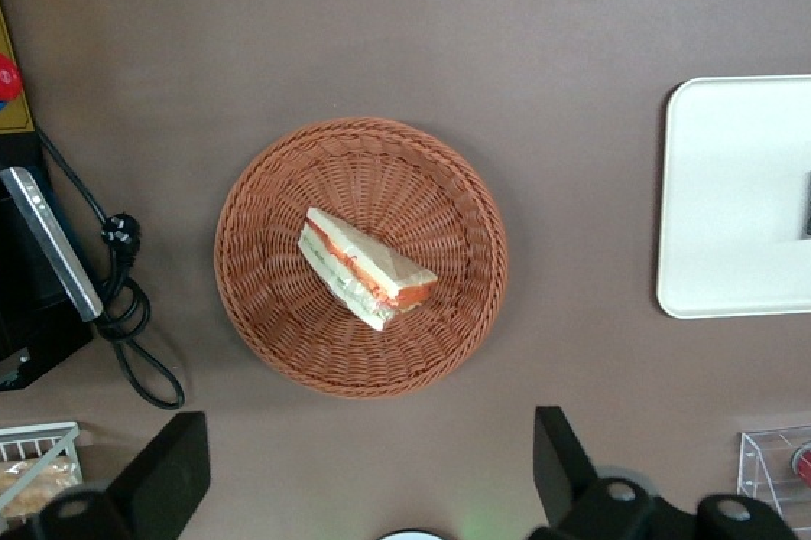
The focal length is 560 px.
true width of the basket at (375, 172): 29 cm
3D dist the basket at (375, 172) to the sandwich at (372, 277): 13 cm
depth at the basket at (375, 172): 58 cm
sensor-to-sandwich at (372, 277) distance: 51 cm
